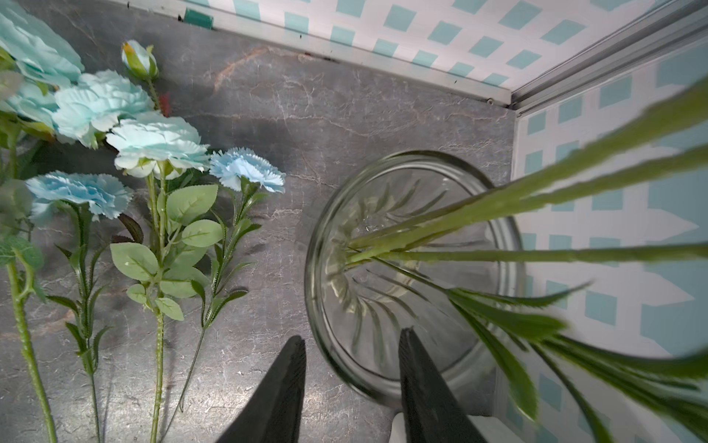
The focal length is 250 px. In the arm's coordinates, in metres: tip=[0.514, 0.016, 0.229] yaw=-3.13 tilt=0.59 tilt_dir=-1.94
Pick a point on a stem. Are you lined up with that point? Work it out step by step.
Stem: pixel (160, 317)
Spot straight below the gripper: (307, 272)
Gap right in the picture ≈ -0.149 m
Gap up in the picture ≈ -0.036 m
Picture right, in the arm's axes = (cos(yaw), sin(yaw)) = (cos(-3.13), sin(-3.13)) = (-1.000, -0.012)
Picture up, in the arm's axes = (-sin(yaw), cos(yaw)) = (0.012, -1.000)
Move = gap right × picture right + gap up × picture up = -0.149 × (-1.000, -0.012) + (-0.036) × (0.012, -1.000) = (0.149, 0.038) m
New position = tip + move = (0.514, 0.016) + (0.149, 0.038) = (0.663, 0.054) m
Distance to move = √(0.149² + 0.038²) = 0.154 m
Lined up (within 0.02 m)? 0.154 ≥ 0.02, so no
